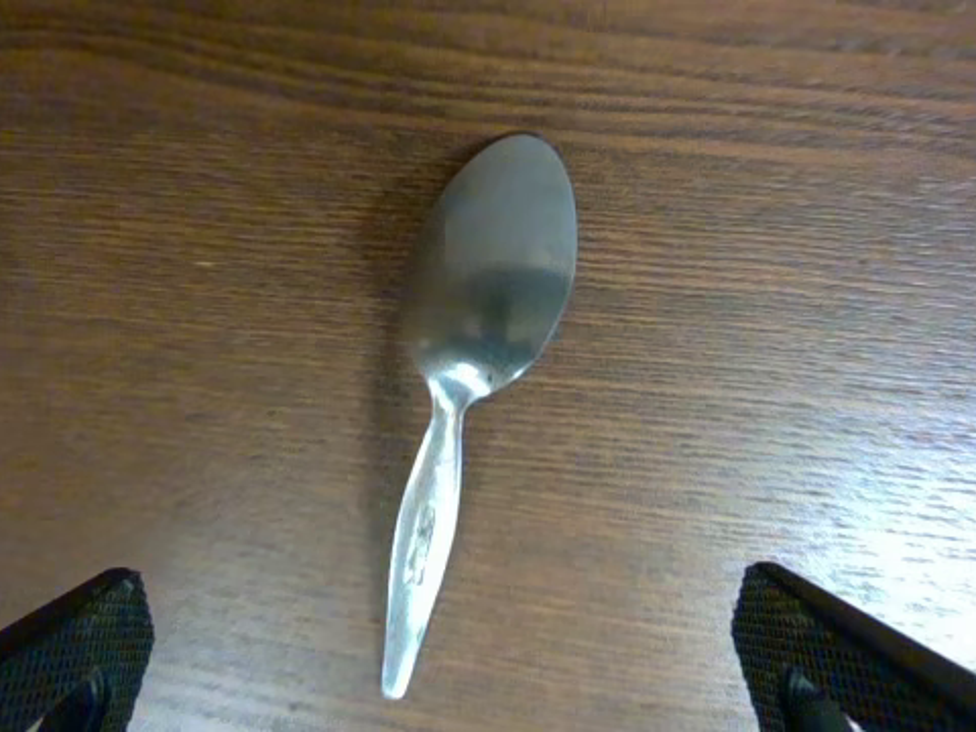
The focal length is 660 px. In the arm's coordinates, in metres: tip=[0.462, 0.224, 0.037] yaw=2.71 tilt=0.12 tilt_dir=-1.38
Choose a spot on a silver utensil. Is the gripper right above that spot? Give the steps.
Silver utensil: at (497, 247)
Spot straight below the gripper: (457, 473)
Error right in the picture: about 0.006 m
Error up in the picture: about 0.046 m
Picture right, in the arm's axes = (cos(yaw), sin(yaw)) = (cos(2.71), sin(2.71)) = (-0.908, 0.418)
Picture up, in the arm's axes = (-sin(yaw), cos(yaw)) = (-0.418, -0.908)
Move = error right * picture right + error up * picture up = 0.006 * (-0.908, 0.418) + 0.046 * (-0.418, -0.908) = (-0.025, -0.039) m
New position = tip + move = (0.462, 0.224) + (-0.025, -0.039) = (0.437, 0.185) m
Distance to move = sqrt((-0.025)^2 + (-0.039)^2) = 0.046 m
Lined up (within 0.02 m)? 0.046 >= 0.02, so no
